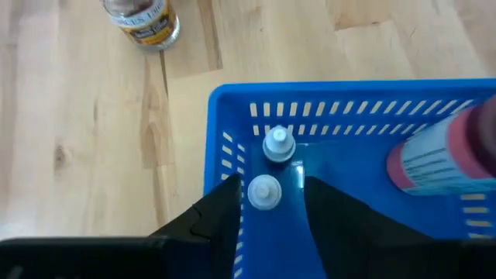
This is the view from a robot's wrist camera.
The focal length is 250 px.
1.3 in of clearance, enough for the small white-capped bottle @ x=280, y=144? Answer yes or no.

Yes.

